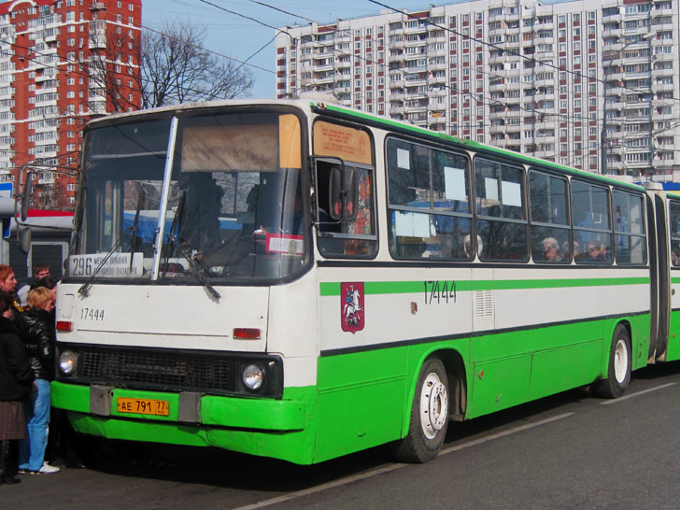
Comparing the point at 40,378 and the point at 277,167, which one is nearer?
the point at 277,167

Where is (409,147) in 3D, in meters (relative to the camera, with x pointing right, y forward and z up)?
(0.64, 8.28, 0.99)

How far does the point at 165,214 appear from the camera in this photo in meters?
7.20

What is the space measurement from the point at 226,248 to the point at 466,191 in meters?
3.14

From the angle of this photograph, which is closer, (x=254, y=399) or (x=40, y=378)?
(x=254, y=399)

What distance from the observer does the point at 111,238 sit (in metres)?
7.58

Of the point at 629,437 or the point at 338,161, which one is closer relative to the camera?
the point at 338,161

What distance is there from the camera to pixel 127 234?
746 cm

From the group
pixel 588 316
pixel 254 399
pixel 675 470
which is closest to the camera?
pixel 254 399

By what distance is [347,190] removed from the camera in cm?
705

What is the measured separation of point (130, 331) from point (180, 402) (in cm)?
77

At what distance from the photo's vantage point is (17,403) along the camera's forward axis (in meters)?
7.78

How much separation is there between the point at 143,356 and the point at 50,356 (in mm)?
1297

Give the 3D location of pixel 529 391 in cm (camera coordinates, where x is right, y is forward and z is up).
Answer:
(216, 1027, -156)

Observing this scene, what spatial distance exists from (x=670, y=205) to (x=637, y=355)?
3.01m

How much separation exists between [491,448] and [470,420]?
216 centimetres

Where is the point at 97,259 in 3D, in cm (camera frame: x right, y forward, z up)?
(-199, 761, -3)

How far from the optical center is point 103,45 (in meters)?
56.3

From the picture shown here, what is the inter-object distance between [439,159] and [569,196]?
3553 millimetres

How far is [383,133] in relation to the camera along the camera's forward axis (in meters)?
7.93

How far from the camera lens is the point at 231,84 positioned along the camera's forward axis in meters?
38.6

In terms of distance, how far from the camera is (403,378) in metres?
7.85

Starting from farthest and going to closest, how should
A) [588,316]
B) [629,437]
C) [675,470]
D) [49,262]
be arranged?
[49,262] > [588,316] > [629,437] > [675,470]
